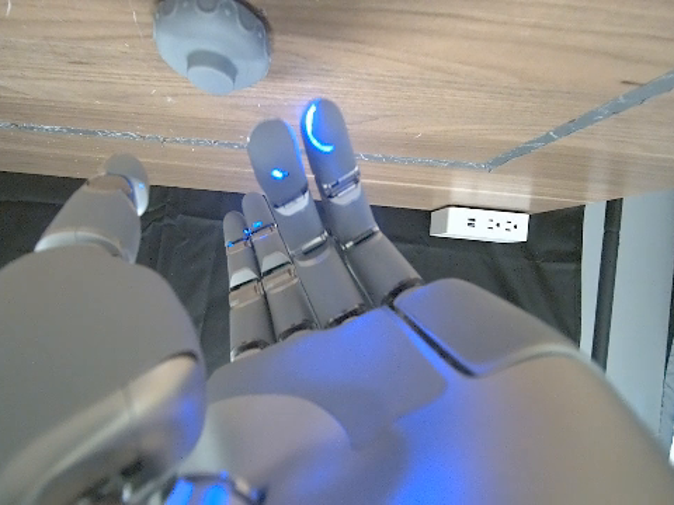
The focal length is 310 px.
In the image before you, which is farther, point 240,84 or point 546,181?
point 546,181

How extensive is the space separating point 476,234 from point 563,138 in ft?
1.03

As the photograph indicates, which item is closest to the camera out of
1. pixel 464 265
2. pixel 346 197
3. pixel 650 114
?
pixel 346 197

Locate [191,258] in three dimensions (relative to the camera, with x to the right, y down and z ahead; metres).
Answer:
(-0.279, 0.011, 0.565)

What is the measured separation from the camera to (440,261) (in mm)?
638

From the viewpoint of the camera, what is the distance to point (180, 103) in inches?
9.54

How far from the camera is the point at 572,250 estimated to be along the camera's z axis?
0.62m

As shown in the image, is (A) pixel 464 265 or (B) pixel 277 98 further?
(A) pixel 464 265

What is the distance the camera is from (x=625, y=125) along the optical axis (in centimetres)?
26.1

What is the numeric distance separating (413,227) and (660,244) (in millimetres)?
1458

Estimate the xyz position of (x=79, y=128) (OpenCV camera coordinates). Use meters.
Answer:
(-0.275, -0.123, 0.300)

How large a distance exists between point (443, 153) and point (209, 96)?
8.81 inches

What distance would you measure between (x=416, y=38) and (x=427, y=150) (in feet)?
0.53

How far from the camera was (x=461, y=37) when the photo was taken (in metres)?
0.17

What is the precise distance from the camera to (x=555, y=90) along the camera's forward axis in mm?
217

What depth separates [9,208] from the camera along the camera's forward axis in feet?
1.70

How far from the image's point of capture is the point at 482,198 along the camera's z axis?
51.1 centimetres

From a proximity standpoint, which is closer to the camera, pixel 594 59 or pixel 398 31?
pixel 398 31

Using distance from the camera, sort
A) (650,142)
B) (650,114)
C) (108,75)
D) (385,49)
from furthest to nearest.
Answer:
(650,142), (650,114), (108,75), (385,49)

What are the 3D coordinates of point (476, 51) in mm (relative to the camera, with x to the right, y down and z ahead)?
(71, -97, 181)

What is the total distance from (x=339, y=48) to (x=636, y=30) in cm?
13.4

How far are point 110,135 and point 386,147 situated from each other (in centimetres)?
29.8

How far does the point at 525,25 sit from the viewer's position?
0.16 m
